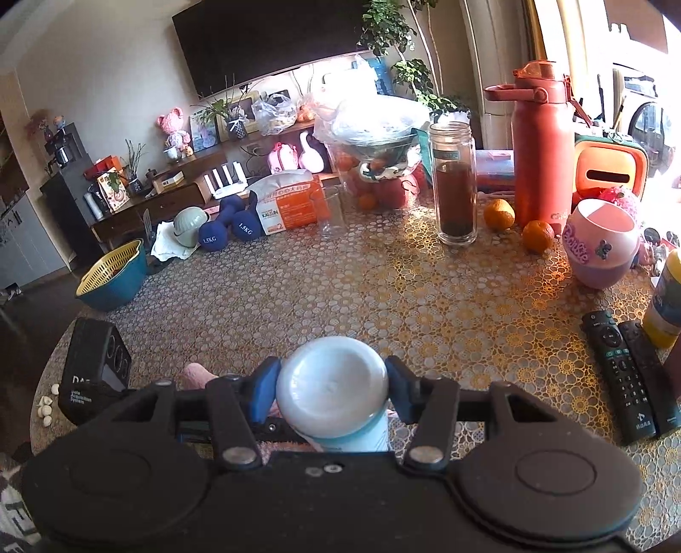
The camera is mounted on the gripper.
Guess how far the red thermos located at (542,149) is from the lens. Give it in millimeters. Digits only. 332
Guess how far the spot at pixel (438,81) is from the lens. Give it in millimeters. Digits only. 1432
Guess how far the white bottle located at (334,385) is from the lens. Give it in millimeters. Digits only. 119
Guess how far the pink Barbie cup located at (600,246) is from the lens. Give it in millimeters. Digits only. 255
